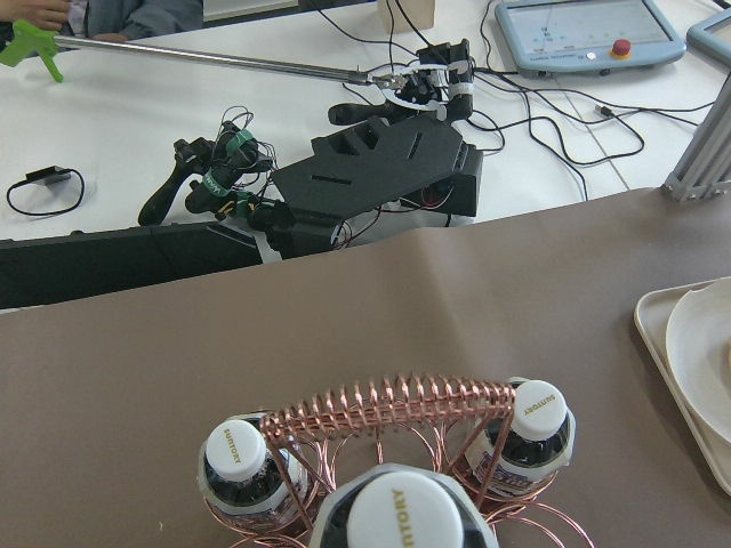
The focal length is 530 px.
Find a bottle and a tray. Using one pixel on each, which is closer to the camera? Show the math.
Bottle: pixel (396, 505), depth ~ 14.1 cm
Tray: pixel (653, 308), depth ~ 55.7 cm
Depths: 14.1 < 55.7
Answer: bottle
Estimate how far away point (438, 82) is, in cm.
84.1
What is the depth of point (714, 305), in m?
0.550
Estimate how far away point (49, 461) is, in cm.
49.9
